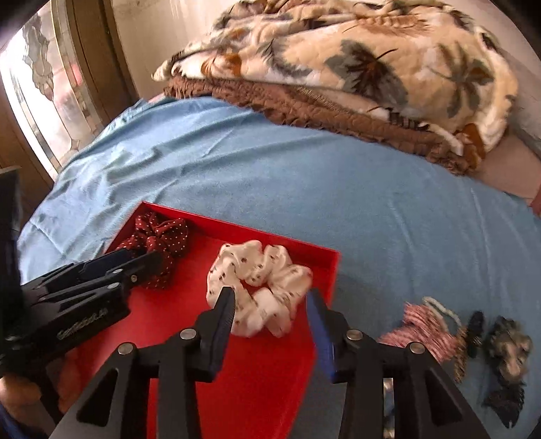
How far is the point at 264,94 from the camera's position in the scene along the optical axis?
39.4cm

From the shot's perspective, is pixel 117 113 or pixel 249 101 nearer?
pixel 249 101

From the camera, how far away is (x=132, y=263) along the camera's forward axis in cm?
13.1

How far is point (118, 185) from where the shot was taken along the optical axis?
11.52 inches

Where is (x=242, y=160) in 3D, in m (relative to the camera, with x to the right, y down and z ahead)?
(-0.043, -0.091, 0.323)

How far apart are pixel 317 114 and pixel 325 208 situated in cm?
21.4

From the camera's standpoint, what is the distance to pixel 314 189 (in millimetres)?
279

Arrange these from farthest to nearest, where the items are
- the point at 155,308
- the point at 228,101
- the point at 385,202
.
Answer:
the point at 228,101 > the point at 385,202 > the point at 155,308

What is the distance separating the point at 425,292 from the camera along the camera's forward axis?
0.179 metres

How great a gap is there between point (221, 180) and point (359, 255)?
20.7 cm

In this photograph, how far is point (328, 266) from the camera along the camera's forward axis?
0.198 metres

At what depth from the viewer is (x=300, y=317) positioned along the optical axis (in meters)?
0.176

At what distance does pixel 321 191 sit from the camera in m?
0.276

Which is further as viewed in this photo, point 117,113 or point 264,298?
point 117,113

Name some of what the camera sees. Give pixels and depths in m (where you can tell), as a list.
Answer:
- dark hair tie [474,331]
- dark red dotted scrunchie [157,240]: 0.195 m
- red tray [259,380]: 0.142 m
- folded leaf-print blanket [362,56]
- bead bracelet [439,309]
- white cherry-print scrunchie [259,285]: 0.176 m

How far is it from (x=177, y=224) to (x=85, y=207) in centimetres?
25.9

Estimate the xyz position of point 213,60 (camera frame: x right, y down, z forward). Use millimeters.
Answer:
(-119, -344, 358)

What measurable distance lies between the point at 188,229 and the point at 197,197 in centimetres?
6.0
